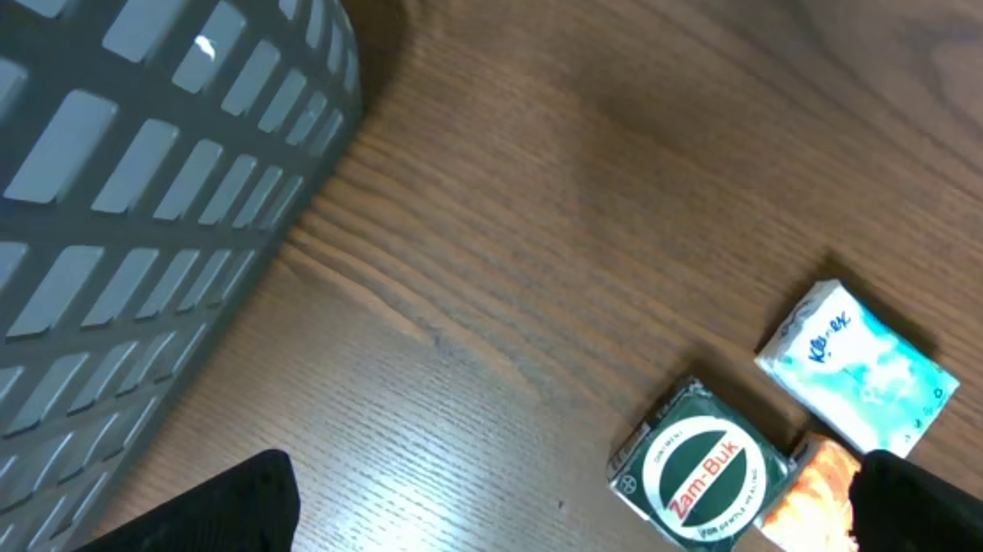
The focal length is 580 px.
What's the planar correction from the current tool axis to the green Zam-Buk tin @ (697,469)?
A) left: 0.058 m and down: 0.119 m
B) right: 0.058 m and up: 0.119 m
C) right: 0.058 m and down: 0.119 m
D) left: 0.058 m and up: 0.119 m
C) right: 0.058 m and down: 0.119 m

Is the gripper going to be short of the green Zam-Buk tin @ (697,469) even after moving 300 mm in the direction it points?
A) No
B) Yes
A) No

